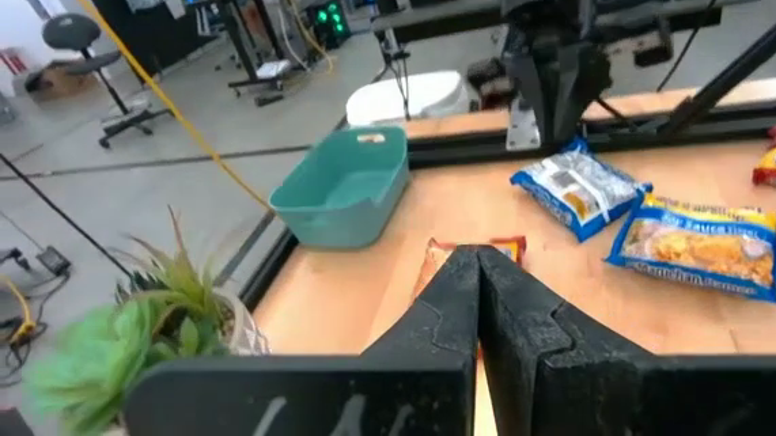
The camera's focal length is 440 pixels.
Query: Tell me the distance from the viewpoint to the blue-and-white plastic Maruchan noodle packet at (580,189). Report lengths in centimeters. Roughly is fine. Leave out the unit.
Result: 52
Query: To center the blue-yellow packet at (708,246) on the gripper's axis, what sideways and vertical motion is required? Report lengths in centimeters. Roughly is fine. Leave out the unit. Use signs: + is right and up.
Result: (23, -12)
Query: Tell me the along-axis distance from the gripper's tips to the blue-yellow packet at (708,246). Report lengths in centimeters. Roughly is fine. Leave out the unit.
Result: 26
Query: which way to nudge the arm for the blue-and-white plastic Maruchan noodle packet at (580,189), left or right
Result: right
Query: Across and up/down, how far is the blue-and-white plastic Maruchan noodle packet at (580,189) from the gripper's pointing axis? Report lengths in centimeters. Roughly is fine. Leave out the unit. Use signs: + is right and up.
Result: (16, -11)
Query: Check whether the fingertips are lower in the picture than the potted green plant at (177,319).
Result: no
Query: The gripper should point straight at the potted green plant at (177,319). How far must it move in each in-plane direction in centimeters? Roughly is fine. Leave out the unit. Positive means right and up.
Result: (-20, -13)
